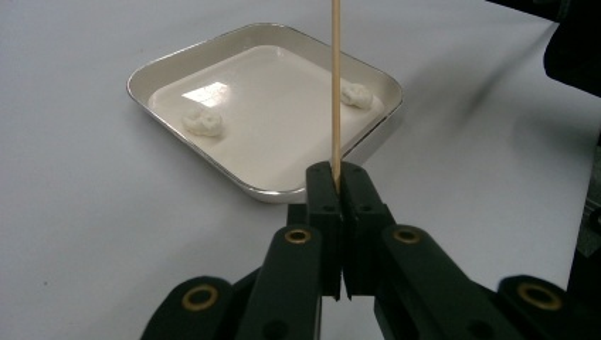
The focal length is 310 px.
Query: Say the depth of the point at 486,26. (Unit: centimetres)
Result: Approximately 37 cm.
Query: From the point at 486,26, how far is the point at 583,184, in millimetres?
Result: Around 256 mm.
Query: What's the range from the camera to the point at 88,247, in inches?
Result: It's 6 in away.
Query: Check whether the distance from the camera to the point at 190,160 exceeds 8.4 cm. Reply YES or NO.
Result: YES
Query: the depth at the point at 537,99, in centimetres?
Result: Roughly 27 cm.
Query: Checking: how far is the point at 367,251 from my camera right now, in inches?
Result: It's 3 in away.
